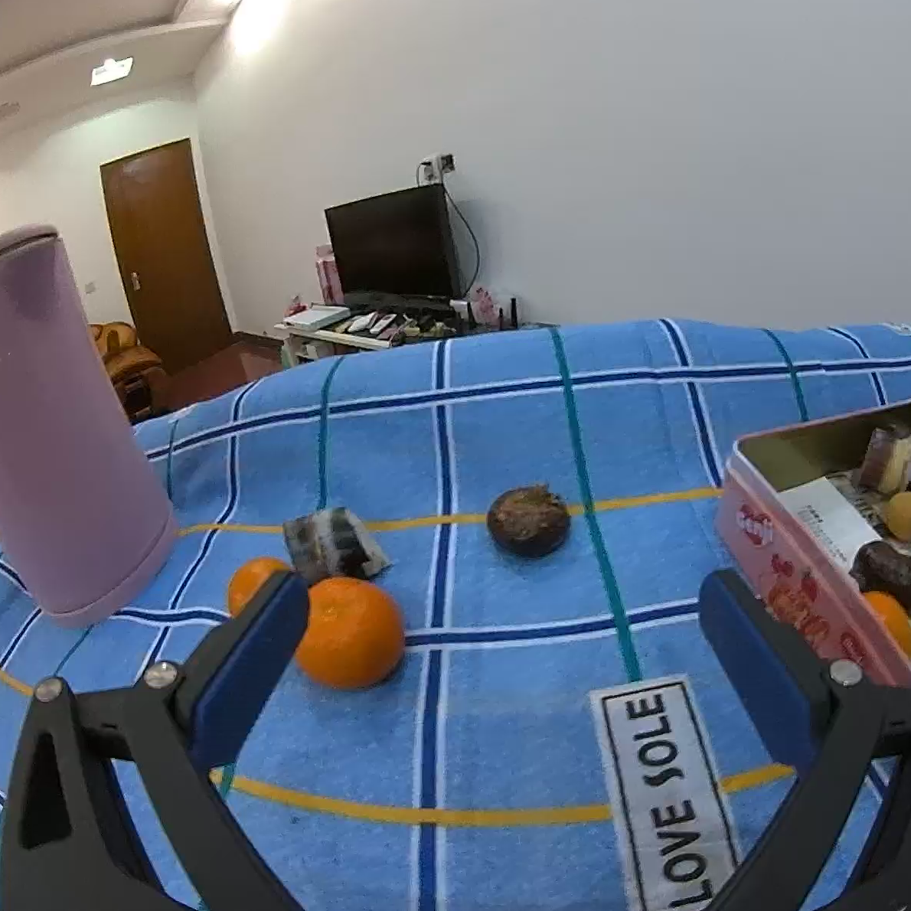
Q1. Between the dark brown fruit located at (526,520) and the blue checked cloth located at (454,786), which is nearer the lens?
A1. the blue checked cloth

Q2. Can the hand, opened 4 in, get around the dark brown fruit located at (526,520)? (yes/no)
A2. yes

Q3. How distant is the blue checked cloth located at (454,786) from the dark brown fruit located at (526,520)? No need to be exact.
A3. approx. 5 in

